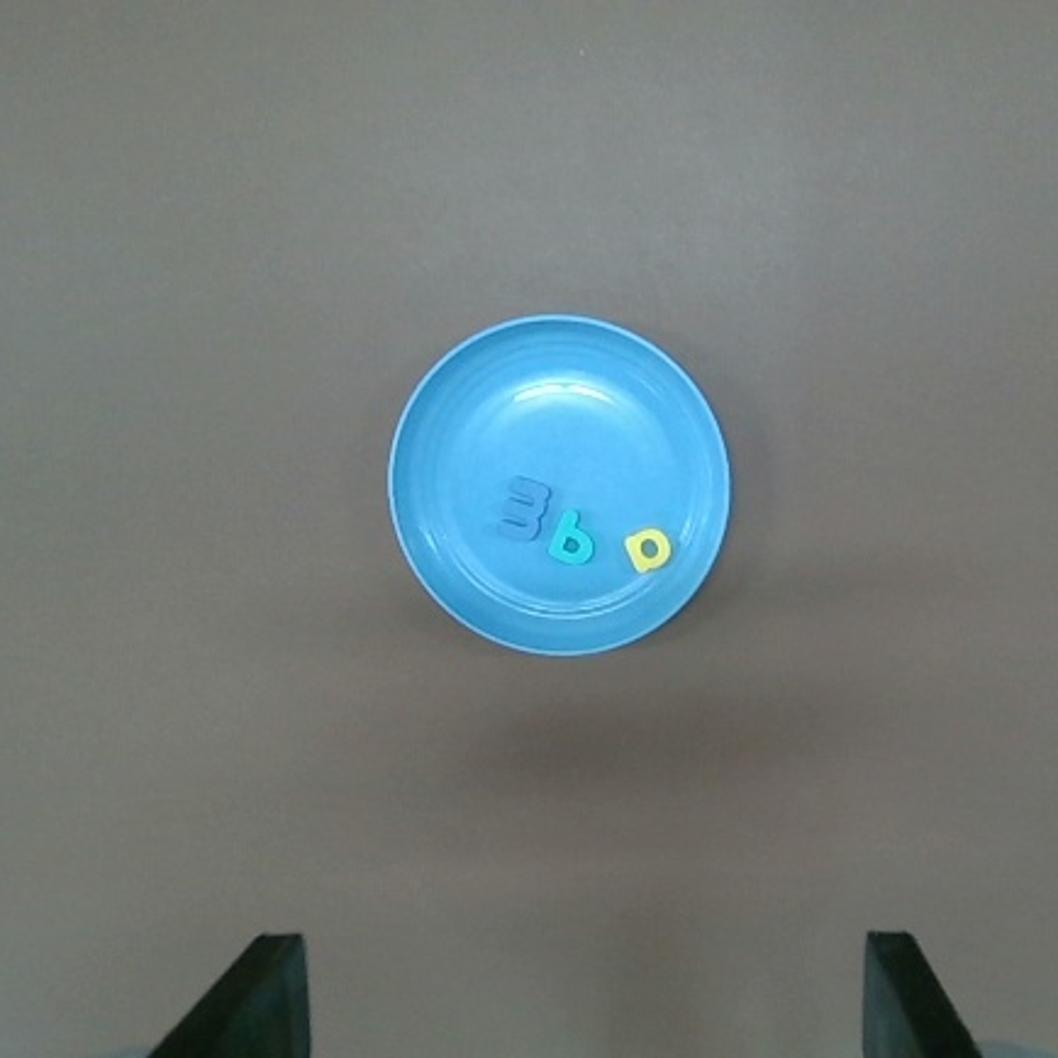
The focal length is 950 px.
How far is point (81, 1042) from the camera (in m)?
0.664
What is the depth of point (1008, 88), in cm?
52.0
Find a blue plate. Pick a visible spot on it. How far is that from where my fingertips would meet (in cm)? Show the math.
Where the fingertips would meet: pixel (589, 952), depth ≈ 16.4 cm
Blue plate: pixel (557, 486), depth ≈ 56.6 cm
Forward = object depth - fingertip depth = 56.6 - 16.4 = 40.2 cm
Right of the fingertips ≈ -4.4 cm
Down from the fingertips ≈ -12.8 cm
Straight-line distance = √(forward² + right² + down²) = √(40.2² + (-4.4)² + (-12.8)²) = 42.4 cm
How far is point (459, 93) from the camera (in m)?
0.521
